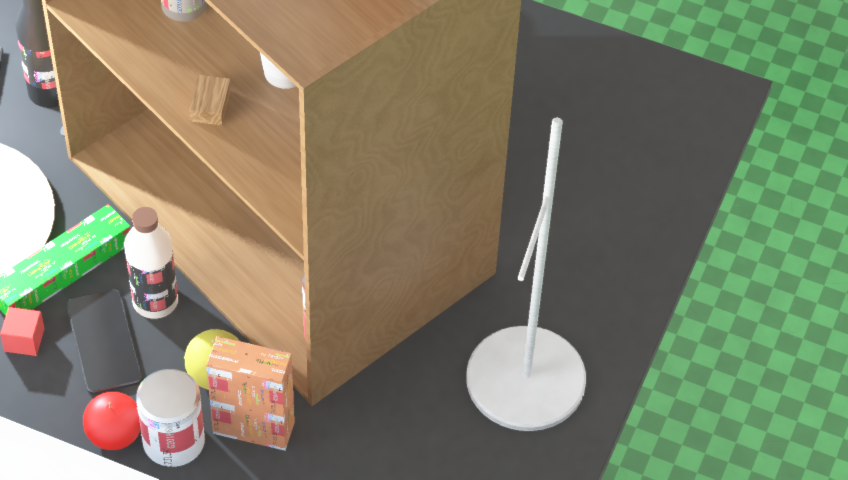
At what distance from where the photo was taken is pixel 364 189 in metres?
2.46

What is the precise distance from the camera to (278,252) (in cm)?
285.6

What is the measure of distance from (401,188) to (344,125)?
201 mm

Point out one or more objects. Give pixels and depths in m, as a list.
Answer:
- cube [22,331]: 2.737 m
- can [170,417]: 2.593 m

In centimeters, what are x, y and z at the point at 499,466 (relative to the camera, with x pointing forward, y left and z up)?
(269.3, -9.1, -27.2)

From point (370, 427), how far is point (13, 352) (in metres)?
0.45

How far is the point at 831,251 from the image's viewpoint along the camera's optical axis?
392.5 cm

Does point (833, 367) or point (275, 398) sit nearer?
point (275, 398)

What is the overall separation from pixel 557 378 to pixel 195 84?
0.57m

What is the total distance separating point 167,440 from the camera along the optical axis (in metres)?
2.62

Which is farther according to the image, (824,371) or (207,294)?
(824,371)

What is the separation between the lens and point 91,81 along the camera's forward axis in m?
2.85

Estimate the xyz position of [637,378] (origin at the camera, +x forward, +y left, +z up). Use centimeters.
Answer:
(277.0, -26.3, -17.1)

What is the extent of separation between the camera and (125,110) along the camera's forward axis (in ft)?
9.68

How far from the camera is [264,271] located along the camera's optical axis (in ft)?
9.31

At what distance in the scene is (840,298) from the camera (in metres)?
3.87

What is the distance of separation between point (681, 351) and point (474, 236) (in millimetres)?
1138

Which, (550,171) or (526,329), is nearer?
(550,171)
